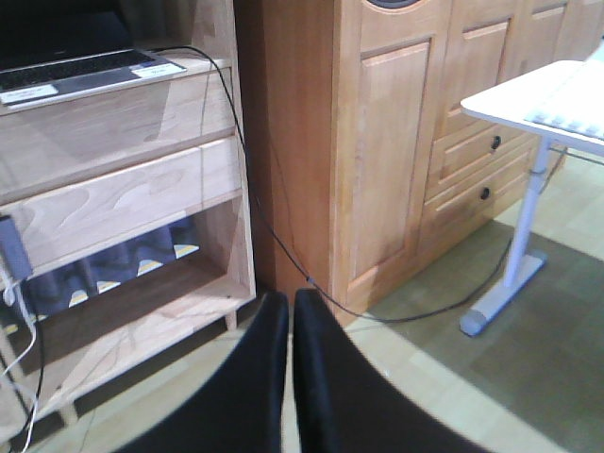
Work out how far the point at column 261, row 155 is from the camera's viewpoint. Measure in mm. 1244
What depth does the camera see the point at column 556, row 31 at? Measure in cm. 156.9
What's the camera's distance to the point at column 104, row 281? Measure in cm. 138.7
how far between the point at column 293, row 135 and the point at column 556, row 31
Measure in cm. 107.7
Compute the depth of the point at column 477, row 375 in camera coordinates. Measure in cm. 120.2
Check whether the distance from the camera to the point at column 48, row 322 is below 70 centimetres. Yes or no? No
